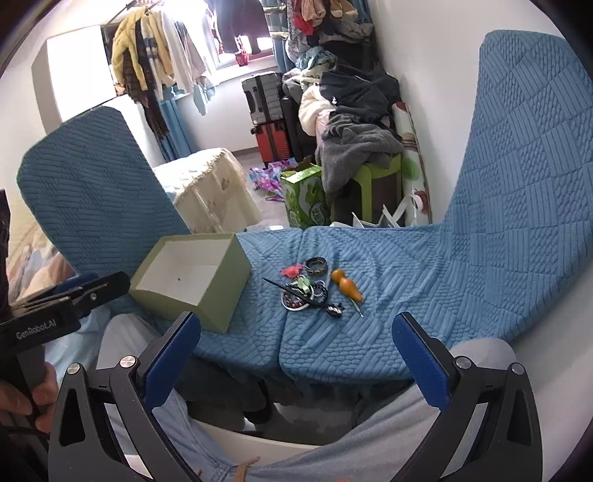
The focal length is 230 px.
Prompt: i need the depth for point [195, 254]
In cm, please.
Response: Approximately 55.0 centimeters.

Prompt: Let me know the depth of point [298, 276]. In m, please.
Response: Approximately 0.480 meters.

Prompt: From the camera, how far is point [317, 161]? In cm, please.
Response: Approximately 106.2 centimeters.

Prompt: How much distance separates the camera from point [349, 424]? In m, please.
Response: Approximately 0.544 meters.

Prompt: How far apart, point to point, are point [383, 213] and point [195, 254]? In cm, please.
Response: Approximately 66.0 centimeters.

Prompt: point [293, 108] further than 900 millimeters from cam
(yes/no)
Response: Yes.

